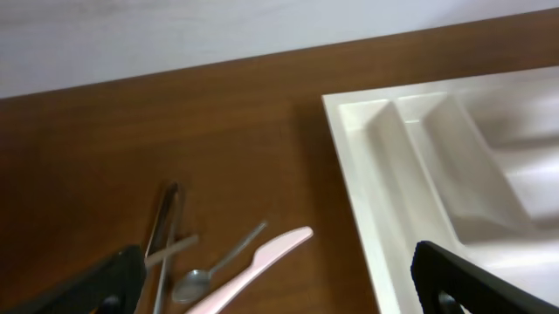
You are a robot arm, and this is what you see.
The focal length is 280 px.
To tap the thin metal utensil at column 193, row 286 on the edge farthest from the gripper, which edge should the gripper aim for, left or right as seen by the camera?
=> left
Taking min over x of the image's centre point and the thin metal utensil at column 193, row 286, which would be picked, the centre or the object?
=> the object
